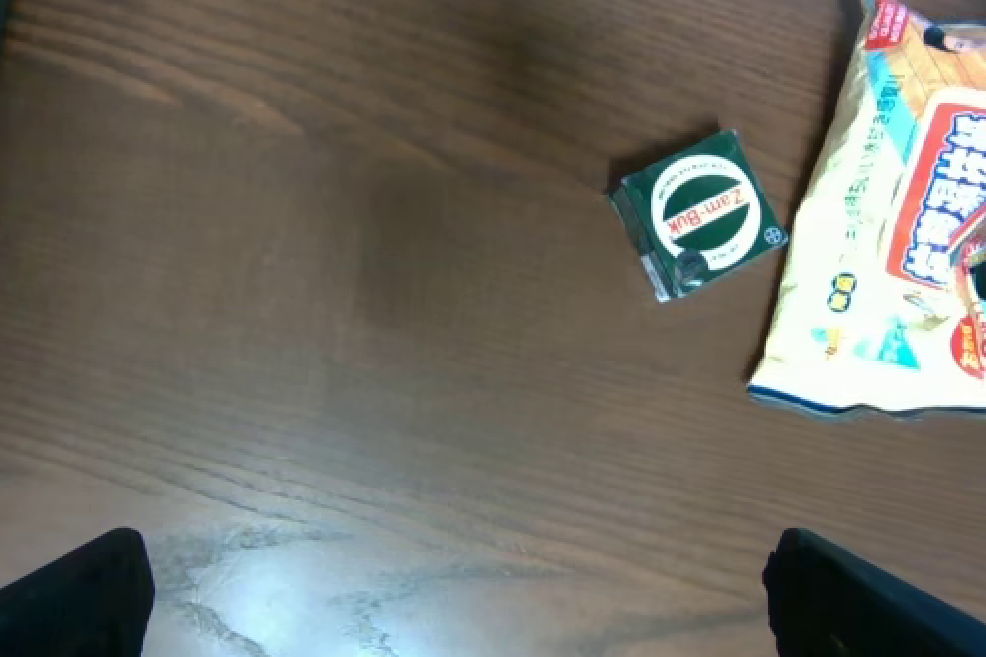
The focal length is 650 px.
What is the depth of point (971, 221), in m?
0.289
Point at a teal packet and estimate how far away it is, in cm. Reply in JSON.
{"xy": [693, 207], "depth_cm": 30.4}
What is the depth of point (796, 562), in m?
0.087
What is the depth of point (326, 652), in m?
0.295
